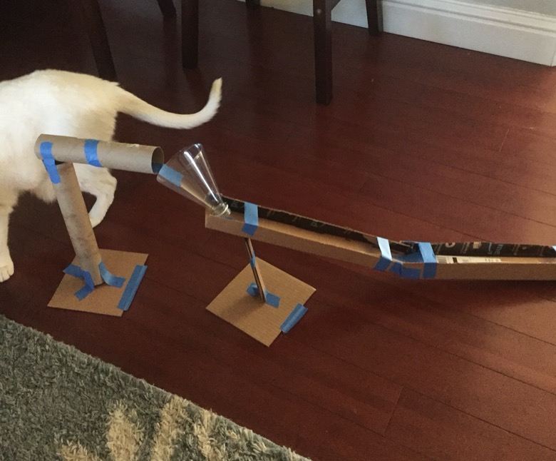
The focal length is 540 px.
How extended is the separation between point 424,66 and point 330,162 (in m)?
0.62

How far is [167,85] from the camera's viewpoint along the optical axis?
1.93m

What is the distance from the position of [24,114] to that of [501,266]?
1125 mm

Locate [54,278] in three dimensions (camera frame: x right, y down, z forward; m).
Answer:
(-0.56, 0.12, 1.37)

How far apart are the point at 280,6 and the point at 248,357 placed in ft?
5.29

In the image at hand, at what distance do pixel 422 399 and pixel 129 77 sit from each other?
1.51m

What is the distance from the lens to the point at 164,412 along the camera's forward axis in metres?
1.09

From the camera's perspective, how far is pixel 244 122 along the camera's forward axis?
1.79m

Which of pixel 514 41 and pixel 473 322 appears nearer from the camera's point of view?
pixel 473 322

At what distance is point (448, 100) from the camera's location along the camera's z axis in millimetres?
1812

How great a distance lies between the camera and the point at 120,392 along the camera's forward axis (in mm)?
1122

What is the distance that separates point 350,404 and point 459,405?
22 centimetres

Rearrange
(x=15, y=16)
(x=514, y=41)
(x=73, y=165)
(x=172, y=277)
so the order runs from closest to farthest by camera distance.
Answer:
(x=73, y=165) → (x=172, y=277) → (x=514, y=41) → (x=15, y=16)

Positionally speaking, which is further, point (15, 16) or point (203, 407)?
point (15, 16)

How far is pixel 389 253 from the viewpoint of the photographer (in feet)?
3.92

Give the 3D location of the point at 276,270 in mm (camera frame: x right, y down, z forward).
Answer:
(-3, 98, 1340)

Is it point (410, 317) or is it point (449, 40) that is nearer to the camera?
point (410, 317)

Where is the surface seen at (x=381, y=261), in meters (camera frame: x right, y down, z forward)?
(0.23, 0.07, 1.19)

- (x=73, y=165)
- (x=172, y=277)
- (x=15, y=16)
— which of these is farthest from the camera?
(x=15, y=16)

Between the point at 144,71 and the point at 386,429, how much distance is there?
153cm

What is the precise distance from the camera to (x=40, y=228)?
1.50 meters

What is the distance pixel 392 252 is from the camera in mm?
1253

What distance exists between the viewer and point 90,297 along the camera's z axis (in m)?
1.31
